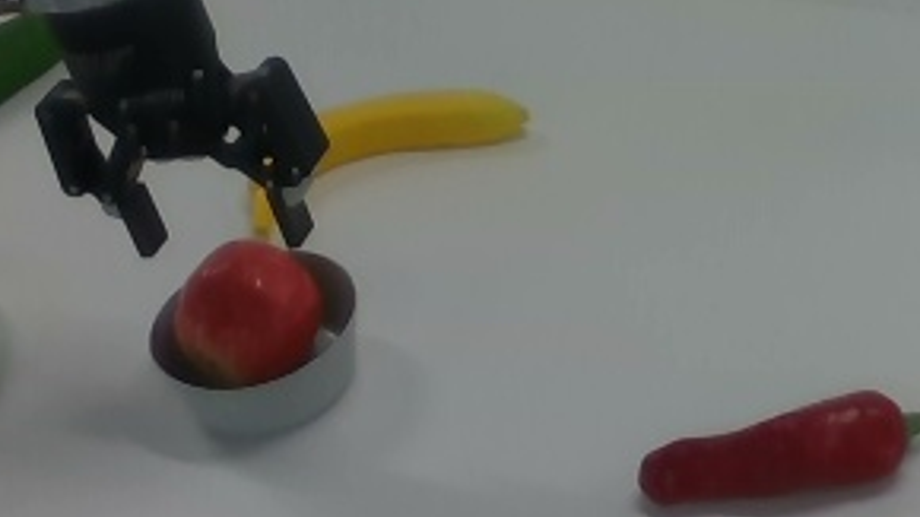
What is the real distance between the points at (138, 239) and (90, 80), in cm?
12.4
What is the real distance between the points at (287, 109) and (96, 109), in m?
0.105
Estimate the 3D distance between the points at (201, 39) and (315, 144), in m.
0.080
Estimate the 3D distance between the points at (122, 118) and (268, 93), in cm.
8.9
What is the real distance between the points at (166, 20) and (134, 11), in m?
0.018
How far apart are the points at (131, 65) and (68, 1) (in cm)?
4.6
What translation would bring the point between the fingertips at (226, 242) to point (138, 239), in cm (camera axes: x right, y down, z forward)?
-4.9, -0.1, 0.3
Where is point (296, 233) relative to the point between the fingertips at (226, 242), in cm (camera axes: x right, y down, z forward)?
4.2, -0.8, -2.8
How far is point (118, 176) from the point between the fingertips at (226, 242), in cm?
6.9
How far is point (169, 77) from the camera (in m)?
0.951
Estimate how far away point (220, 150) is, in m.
0.978
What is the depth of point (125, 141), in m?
0.990
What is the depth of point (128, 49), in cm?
93.7
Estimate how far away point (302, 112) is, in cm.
98.1
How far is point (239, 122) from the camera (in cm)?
100.3
